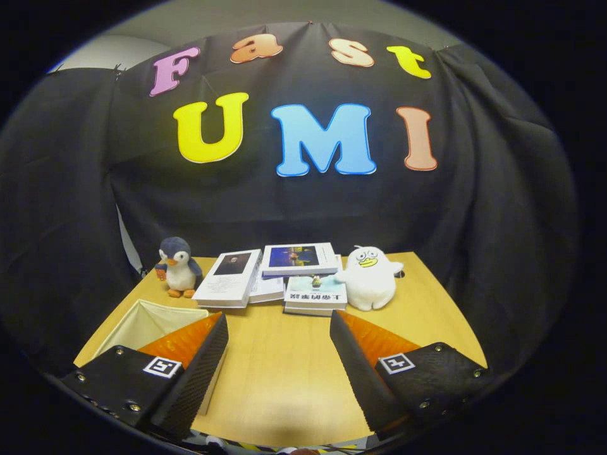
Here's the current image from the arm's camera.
Along the viewing direction, how far away is the surface at 307,208?

0.642 metres

Please tell me the depth of the surface at 312,98 as seen from the camera.

0.516 metres

Is the surface at 415,122 or the surface at 378,349 the nearer one?

the surface at 378,349

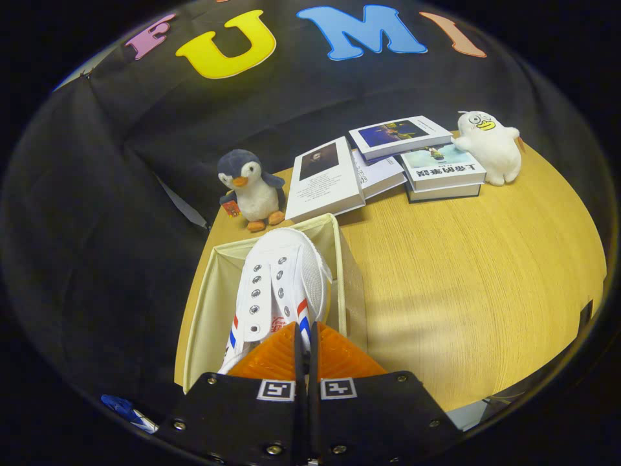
Along the viewing direction, how far away is the surface at 322,331?

0.122 metres

Please tell me the depth of the surface at 445,107 as seen from the camera.

0.394 metres

Is the surface at 295,376 or the surface at 438,105 the nearer one?

the surface at 295,376

